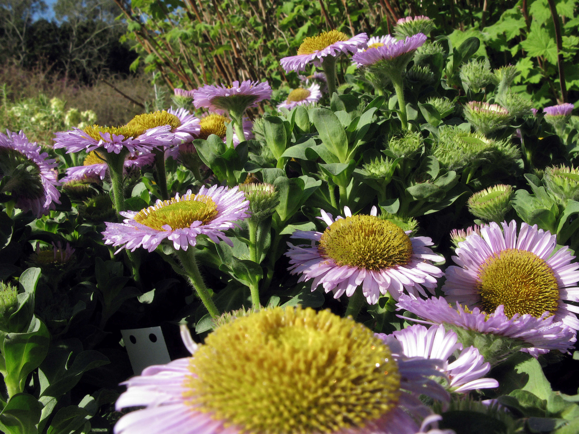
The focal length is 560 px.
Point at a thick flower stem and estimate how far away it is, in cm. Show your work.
Pixel: (197, 279)
Edges: (182, 249), (215, 317)
Size in pixels = sqrt((215 - 182)^2 + (317 - 249)^2) = 76 px
Actual size: about 2.3 cm
Depth = focal length * actual size / size in pixels = 560 * 2.3 / 76 = 16.9 cm
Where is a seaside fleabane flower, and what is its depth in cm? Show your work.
Pixel: (365, 257)
Edges: (286, 251), (440, 269)
Size in pixels = sqrt((440 - 286)^2 + (269 - 251)^2) = 155 px
Actual size: about 4.6 cm
Depth = focal length * actual size / size in pixels = 560 * 4.6 / 155 = 16.6 cm
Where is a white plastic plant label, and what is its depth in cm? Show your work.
Pixel: (145, 348)
Edges: (121, 330), (164, 363)
Size in pixels = sqrt((164 - 121)^2 + (363 - 330)^2) = 54 px
Actual size: about 1.7 cm
Depth = focal length * actual size / size in pixels = 560 * 1.7 / 54 = 17.6 cm
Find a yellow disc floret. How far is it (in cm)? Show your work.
Pixel: (366, 243)
Edges: (319, 239), (411, 248)
Size in pixels = sqrt((411 - 319)^2 + (248 - 239)^2) = 92 px
Actual size: about 2.8 cm
Depth = focal length * actual size / size in pixels = 560 * 2.8 / 92 = 17.0 cm
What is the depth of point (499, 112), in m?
0.208
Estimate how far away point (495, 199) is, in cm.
18.8
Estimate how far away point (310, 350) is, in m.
0.107
